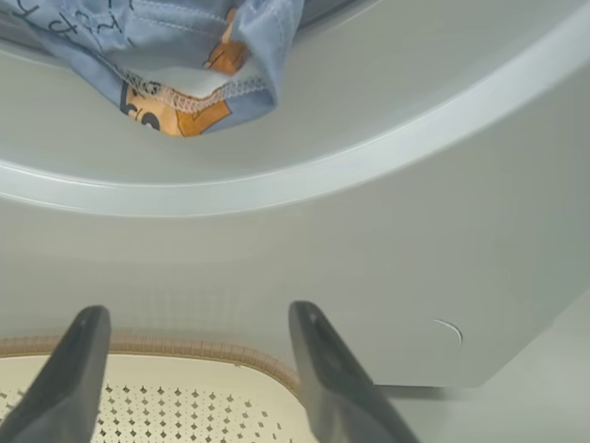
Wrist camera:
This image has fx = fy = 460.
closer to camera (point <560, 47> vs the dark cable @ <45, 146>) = no dark cable in view
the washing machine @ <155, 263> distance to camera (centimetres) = 26
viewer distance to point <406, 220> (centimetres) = 26
